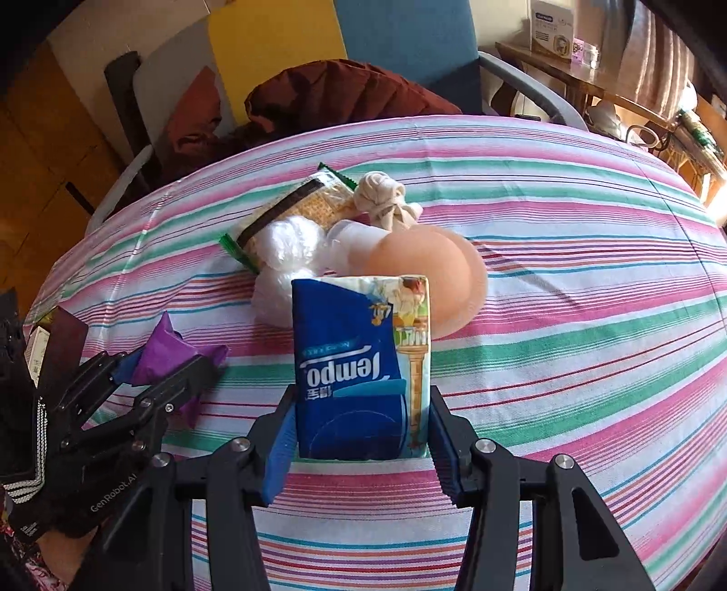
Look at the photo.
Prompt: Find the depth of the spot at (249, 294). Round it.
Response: 7 inches.

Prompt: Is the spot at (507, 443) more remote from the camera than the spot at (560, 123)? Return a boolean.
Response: False

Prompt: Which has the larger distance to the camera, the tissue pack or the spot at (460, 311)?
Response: The spot at (460, 311).

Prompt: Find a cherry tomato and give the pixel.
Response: No cherry tomato in this image.

